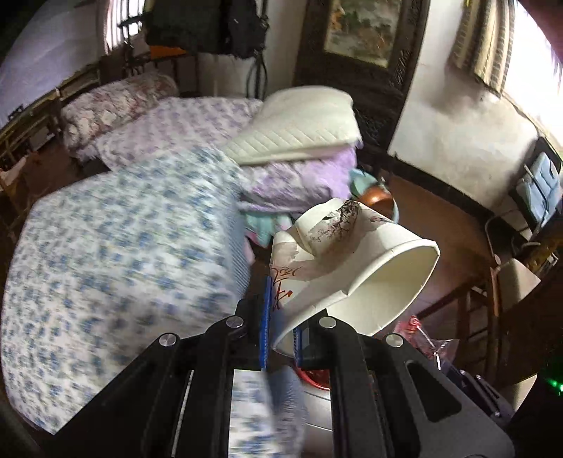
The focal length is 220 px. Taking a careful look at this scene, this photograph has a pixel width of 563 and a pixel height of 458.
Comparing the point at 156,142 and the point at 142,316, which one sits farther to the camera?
the point at 156,142

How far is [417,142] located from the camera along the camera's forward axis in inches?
44.78

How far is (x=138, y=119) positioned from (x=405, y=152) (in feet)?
5.699

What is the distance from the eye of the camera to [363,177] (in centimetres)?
93.1

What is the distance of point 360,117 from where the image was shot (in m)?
0.981

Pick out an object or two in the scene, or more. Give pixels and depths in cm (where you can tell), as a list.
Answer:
- bed (116, 254): 22.8 cm
- floor (436, 218): 111.0 cm
- squashed paper cup (352, 268): 8.4 cm
- cream pillow (299, 127): 48.2 cm
- plastic wrapper (422, 338)
- purple blanket (303, 183): 45.1 cm

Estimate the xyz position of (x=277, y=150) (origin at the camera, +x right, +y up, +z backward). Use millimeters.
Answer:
(-12, 179, -496)

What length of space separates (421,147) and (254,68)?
115.5cm

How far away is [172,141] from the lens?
701 mm

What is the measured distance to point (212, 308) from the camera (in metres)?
0.205

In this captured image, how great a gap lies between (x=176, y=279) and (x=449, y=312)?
41.76 inches

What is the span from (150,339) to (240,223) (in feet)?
1.295

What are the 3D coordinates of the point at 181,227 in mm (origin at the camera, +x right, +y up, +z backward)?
(-134, -2, -265)

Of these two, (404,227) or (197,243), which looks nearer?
(197,243)

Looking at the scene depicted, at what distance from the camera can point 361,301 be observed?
0.385 feet

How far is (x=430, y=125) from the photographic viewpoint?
1.013 meters

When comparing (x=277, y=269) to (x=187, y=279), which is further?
(x=187, y=279)

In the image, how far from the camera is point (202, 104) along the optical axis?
1.055 m
